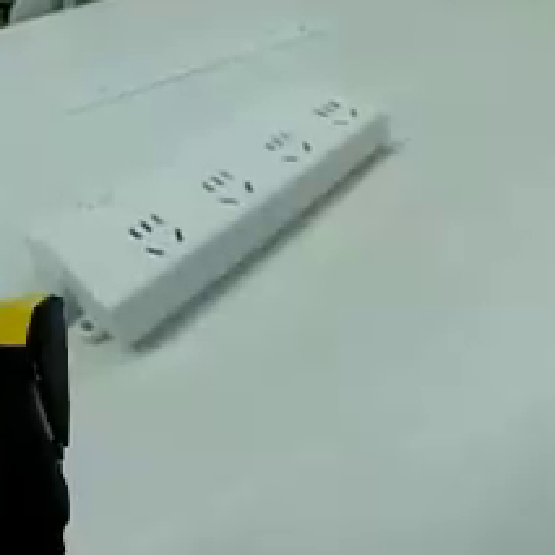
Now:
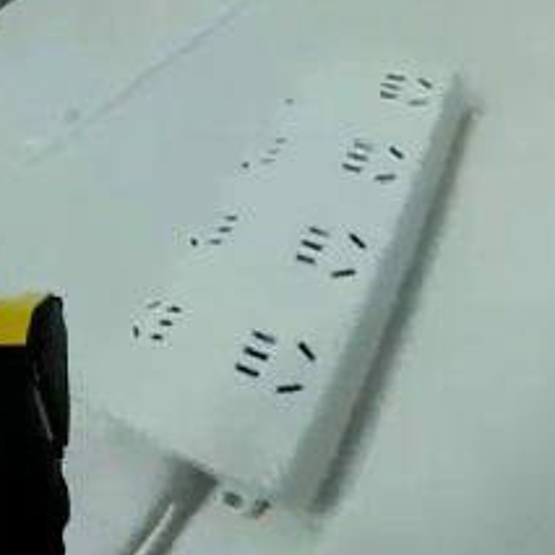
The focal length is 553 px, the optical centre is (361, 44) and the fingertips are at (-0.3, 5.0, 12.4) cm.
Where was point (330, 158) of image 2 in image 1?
[258, 138]
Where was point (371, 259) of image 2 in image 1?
[253, 199]
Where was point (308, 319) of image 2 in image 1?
[191, 218]
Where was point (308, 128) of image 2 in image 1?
[253, 119]
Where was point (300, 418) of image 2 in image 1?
[153, 270]
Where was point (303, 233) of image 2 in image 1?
[215, 173]
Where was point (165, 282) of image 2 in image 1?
[112, 185]
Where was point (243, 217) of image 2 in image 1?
[182, 161]
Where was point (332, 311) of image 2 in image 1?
[210, 219]
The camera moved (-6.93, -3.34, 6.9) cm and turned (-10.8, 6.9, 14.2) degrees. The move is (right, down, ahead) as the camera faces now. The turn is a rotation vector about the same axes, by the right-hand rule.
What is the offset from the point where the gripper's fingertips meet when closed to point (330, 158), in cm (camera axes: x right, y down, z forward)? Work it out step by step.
Match in image 1: (258, 138)
Lens distortion: small
Corrected for the turn = (258, 138) rotated by (10.8, -6.9, -14.2) degrees = (204, 66)
Parallax in x = 204 - 330 = -126 px
Pixels from centre = 204 - 361 = -157 px
Depth = (focal length * move right - pixels from centre * move ahead) / parallax = (553 * (-6.93) - (-157) * 6.9) / (-126) = (-3832.29 - (-1083.3)) / (-126) = -2748.99 / (-126) = 21.8 cm
Right of the camera = (x - centre x) * depth / focal length = (330 - 361) * 21.8 / 553 = -1.2 cm
Down from the camera = (y - centre y) * depth / focal length = (158 - 44) * 21.8 / 553 = 4.5 cm
From the fingertips = (right, down, depth) - fingertips = (-1.2, 4.5, 21.8) - (-0.3, 5.0, 12.4) = (-0.9, -0.5, 9.4) cm
Between the fingers? no
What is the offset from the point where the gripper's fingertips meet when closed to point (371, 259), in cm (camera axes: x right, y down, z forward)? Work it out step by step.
Match in image 1: (253, 199)
Lens distortion: significant, but it mostly cancels in the depth
Corrected for the turn = (253, 199) rotated by (10.8, -6.9, -14.2) degrees = (217, 124)
Parallax in x = 217 - 371 = -154 px
Pixels from centre = 217 - 361 = -144 px
Depth = (focal length * move right - pixels from centre * move ahead) / parallax = (553 * (-6.93) - (-144) * 6.9) / (-154) = (-3832.29 - (-993.6)) / (-154) = -2838.69 / (-154) = 18.4 cm
Right of the camera: about 0.3 cm
Down from the camera: about 7.5 cm
From the fingertips = (right, down, depth) - fingertips = (0.3, 7.5, 18.4) - (-0.3, 5.0, 12.4) = (0.6, 2.5, 6.0) cm
Between the fingers? no
